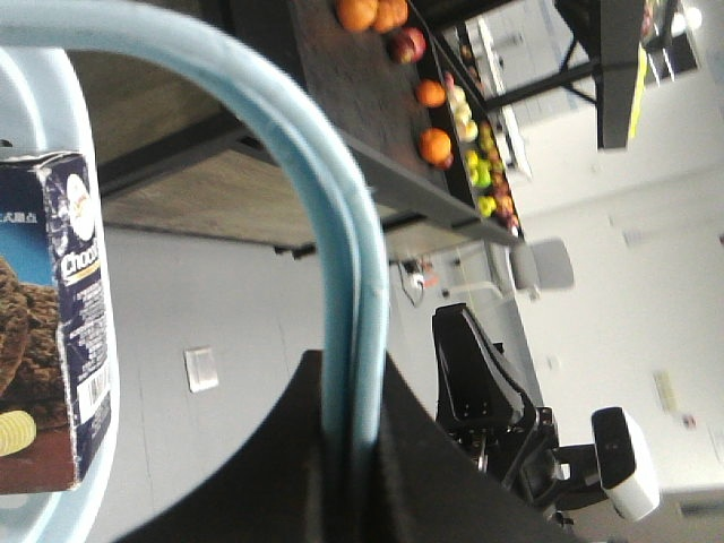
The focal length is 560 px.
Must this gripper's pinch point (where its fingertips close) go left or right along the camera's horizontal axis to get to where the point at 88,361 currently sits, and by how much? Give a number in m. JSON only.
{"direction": "left", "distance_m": 0.108}

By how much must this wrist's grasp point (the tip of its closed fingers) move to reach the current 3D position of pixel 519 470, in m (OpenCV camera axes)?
(0.111, 0.115, 0.244)

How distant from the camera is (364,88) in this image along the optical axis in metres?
1.299

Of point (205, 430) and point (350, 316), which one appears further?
point (205, 430)

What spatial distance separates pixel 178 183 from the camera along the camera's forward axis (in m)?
1.092

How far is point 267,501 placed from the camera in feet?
0.213

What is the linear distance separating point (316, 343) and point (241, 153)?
1264 mm

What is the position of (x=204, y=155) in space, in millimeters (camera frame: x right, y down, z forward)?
(-254, -161, 988)

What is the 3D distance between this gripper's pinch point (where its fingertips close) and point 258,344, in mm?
1746

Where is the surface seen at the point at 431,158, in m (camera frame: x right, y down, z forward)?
(0.237, -0.248, 1.581)

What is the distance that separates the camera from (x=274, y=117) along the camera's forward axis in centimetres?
7.7

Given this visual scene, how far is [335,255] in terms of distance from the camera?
82 mm

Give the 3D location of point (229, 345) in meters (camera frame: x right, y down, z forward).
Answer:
(-0.358, 0.300, 1.684)

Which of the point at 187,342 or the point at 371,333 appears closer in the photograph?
the point at 371,333

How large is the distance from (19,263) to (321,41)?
1.043 m

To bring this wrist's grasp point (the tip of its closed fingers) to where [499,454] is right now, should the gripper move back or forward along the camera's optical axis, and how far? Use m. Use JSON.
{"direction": "forward", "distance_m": 0.242}

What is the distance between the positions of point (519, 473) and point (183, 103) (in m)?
0.754

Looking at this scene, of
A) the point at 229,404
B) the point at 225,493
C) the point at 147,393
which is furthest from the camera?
the point at 229,404

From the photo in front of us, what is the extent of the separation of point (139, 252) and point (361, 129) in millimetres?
688

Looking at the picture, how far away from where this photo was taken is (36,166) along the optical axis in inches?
7.82

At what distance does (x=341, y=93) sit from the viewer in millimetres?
1158

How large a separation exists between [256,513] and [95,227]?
0.200 m

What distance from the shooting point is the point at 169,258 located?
156.0 cm

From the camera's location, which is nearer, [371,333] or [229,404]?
[371,333]

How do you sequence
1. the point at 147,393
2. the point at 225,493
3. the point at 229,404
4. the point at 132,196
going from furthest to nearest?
the point at 229,404 → the point at 147,393 → the point at 132,196 → the point at 225,493

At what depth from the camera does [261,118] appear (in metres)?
0.077

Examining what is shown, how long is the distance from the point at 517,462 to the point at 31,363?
0.949 ft
